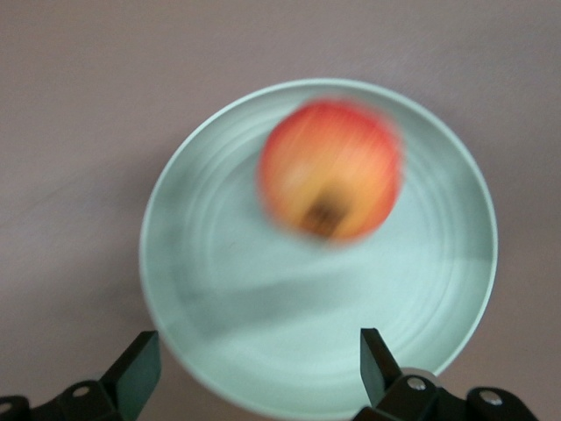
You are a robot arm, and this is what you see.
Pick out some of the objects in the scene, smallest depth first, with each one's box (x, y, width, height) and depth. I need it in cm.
- red apple: [257, 98, 145, 143], 15.8 cm
- light green plate: [140, 79, 357, 341], 24.5 cm

